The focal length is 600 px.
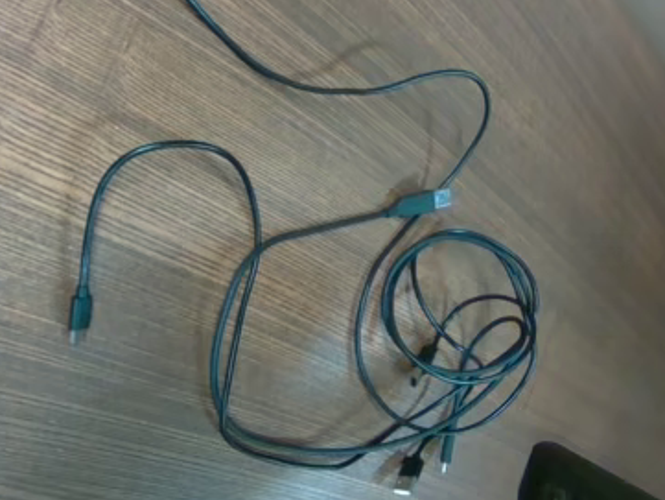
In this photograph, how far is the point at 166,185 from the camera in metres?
0.293

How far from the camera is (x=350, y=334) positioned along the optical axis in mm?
390

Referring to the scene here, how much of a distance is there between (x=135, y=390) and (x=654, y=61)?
0.612 meters

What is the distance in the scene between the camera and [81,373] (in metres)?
0.269

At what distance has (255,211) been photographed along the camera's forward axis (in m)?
0.330

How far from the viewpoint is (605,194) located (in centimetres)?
60.6

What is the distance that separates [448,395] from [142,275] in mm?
267

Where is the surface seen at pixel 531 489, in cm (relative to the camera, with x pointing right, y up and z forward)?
(3.1, -3.8, 9.8)

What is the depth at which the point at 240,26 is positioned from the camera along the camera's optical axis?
315 millimetres

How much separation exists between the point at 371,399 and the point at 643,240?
0.408m

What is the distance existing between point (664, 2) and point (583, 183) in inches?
7.25

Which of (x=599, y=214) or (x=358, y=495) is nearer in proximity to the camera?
(x=358, y=495)

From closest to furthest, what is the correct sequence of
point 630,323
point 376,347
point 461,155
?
point 376,347 < point 461,155 < point 630,323

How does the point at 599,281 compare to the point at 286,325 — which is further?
the point at 599,281

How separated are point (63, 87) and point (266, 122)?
113 mm

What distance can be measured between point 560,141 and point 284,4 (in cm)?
30.7

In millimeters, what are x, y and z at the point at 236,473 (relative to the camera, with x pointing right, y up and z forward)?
(-56, -128, 337)

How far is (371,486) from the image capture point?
41.6cm

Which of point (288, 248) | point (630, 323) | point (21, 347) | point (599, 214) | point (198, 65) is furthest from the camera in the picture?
point (630, 323)

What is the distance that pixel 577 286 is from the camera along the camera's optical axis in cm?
58.6

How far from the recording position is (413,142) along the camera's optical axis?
416 mm

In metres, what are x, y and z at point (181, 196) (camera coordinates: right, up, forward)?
(-0.078, 0.027, 0.299)

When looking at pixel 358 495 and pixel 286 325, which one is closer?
pixel 286 325
